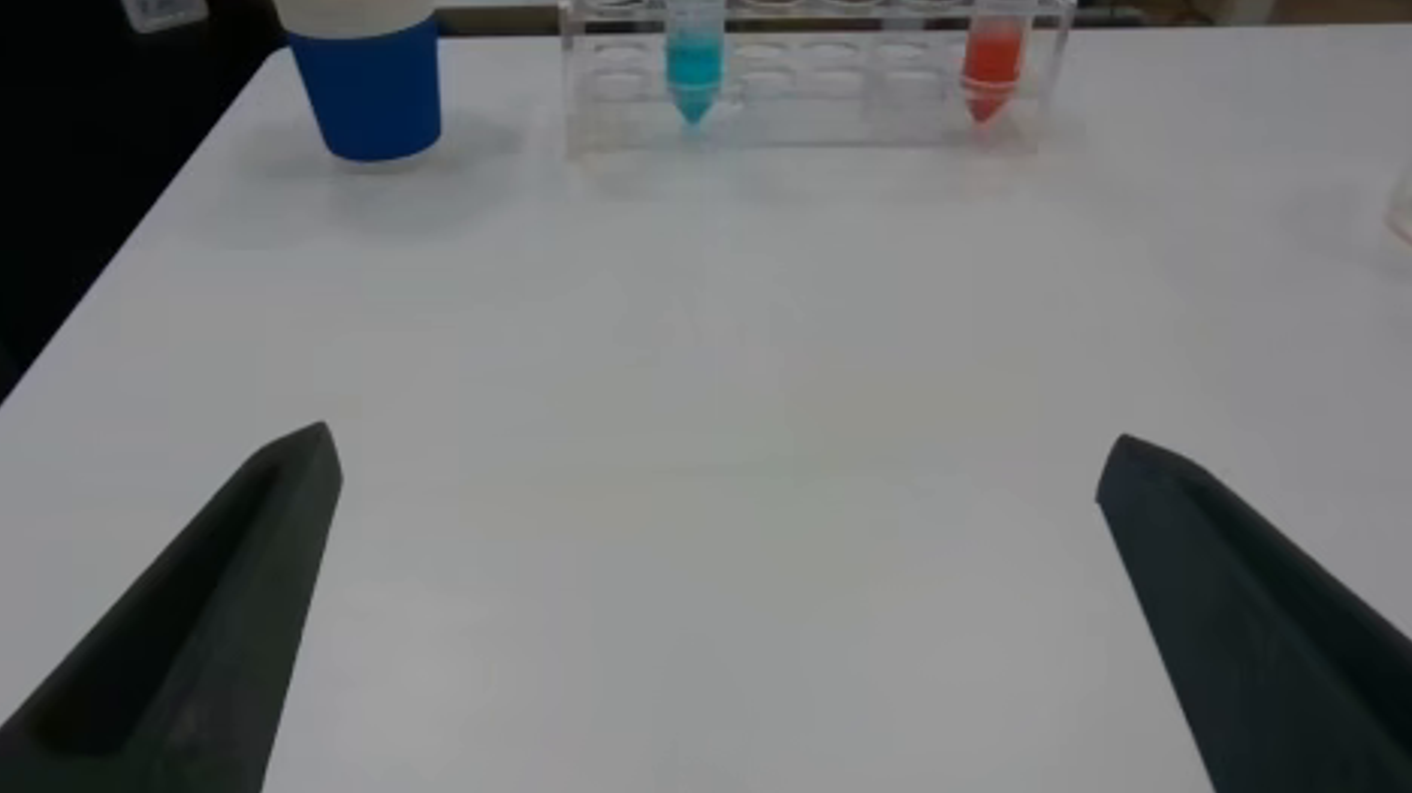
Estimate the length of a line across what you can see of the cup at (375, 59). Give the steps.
Actual size: about 6.4 cm
Opposite edges: (295, 63), (437, 56)
Size in the image = sqrt((437 - 295)^2 + (63 - 56)^2) = 142 px
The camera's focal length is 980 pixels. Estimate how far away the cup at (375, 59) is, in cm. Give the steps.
Distance = focal length * actual size / size in the image = 980 * 6.4 / 142 = 44.2 cm
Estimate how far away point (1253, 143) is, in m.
0.495
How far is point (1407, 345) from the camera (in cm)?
37.0
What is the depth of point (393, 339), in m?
0.381
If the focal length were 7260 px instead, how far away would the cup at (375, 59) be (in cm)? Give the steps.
Distance = focal length * actual size / size in the image = 7260 * 6.4 / 142 = 327.2 cm
